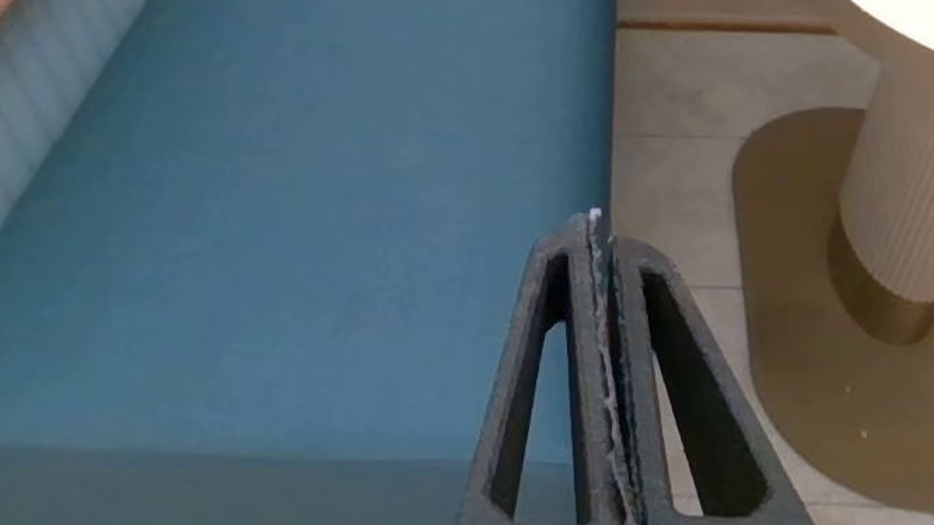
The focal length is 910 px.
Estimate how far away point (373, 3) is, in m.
0.956
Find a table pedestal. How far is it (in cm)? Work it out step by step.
Location: (903, 359)
Edge pixels: (872, 106), (926, 510)
Size in pixels = √((926 - 872)² + (510 - 106)²) = 408 px
Physical size ≈ 48.2 cm
Depth = focal length × physical size / size in pixels = 910 × 48.2 / 408 = 107.5 cm
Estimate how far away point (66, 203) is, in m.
0.777
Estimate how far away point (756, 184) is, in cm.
141.6
